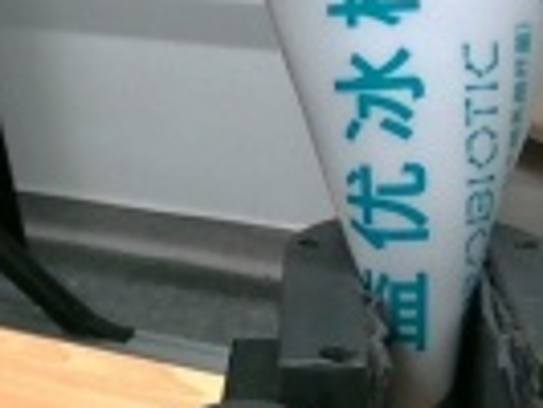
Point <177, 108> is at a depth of 152.4 centimeters.
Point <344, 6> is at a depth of 7.6 centimeters.
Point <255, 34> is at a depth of 139.9 centimeters.
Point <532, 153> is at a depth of 190.6 centimeters.
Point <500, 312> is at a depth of 8.5 centimeters.
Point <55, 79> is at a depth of 159.1 centimeters.
